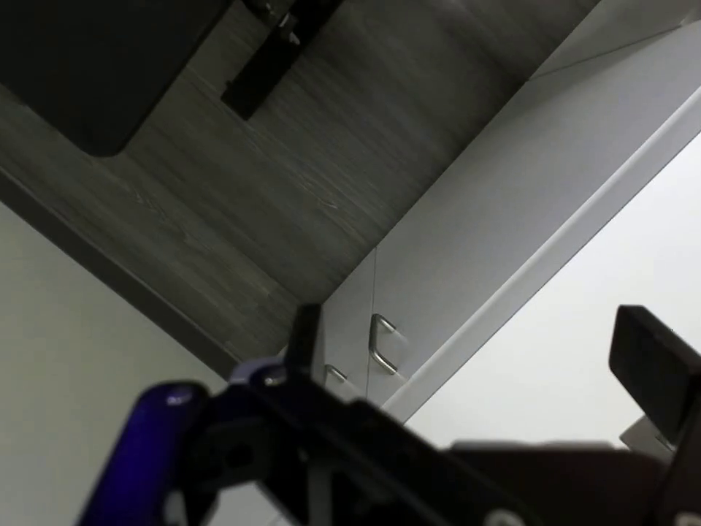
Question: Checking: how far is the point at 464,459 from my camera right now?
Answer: Roughly 9.1 centimeters.

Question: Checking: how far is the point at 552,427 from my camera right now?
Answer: Roughly 38.3 centimeters.

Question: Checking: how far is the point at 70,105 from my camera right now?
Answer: Roughly 47.6 centimeters.

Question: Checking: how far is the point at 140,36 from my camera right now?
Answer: Roughly 45.9 centimeters.

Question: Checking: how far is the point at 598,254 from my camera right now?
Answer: Roughly 35.8 centimeters.

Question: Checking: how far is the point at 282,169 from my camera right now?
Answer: Roughly 121.9 centimeters.

